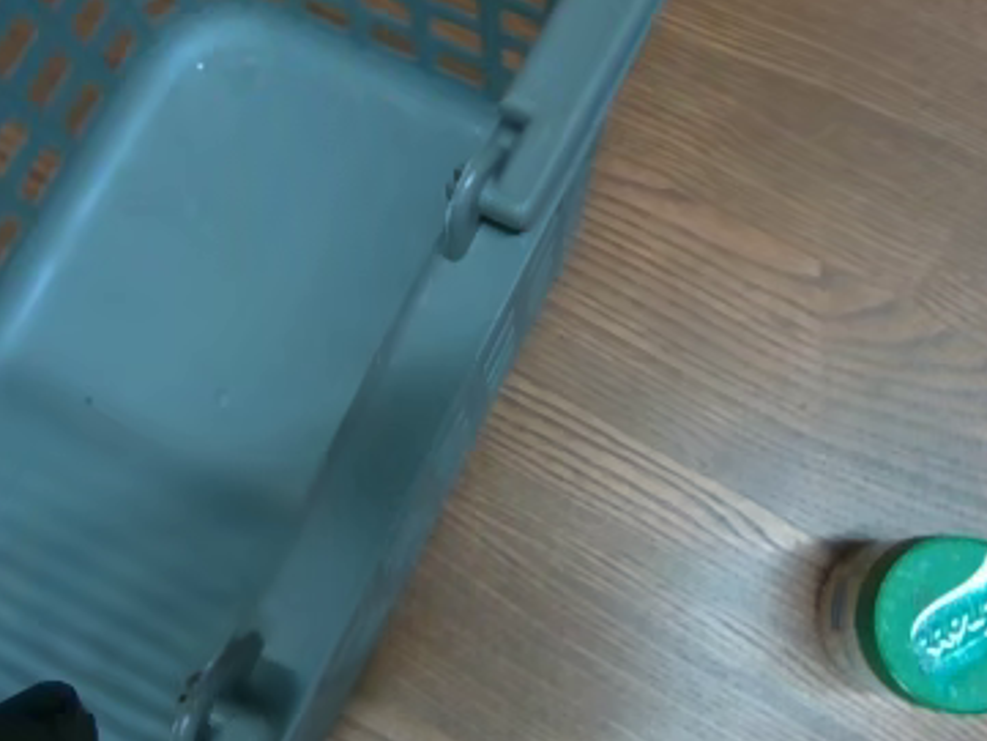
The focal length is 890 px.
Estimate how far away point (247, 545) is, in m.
0.41
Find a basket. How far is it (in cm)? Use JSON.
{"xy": [140, 176], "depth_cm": 44.2}
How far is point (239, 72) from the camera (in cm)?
45.2
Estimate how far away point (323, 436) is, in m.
0.42
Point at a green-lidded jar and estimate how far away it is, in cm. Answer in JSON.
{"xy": [930, 600], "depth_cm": 32.6}
